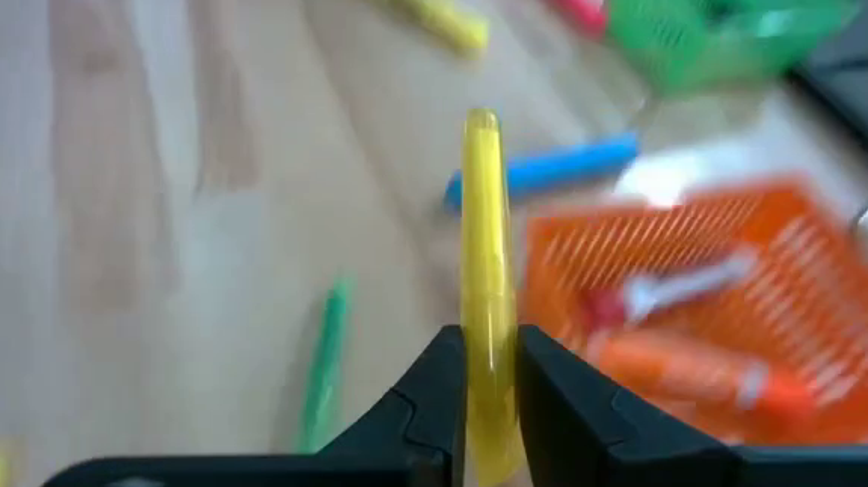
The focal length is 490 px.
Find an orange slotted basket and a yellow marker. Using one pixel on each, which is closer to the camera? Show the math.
Orange slotted basket: at (818, 315), depth ~ 22.0 cm
Yellow marker: at (489, 324), depth ~ 10.4 cm
Compare the depths: 10.4 < 22.0
Answer: yellow marker
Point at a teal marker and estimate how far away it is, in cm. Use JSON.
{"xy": [322, 401], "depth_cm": 18.1}
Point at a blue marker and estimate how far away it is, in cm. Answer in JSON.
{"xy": [547, 172], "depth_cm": 25.8}
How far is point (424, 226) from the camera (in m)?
0.240
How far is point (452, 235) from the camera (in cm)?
24.0
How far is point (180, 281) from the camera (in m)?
0.199
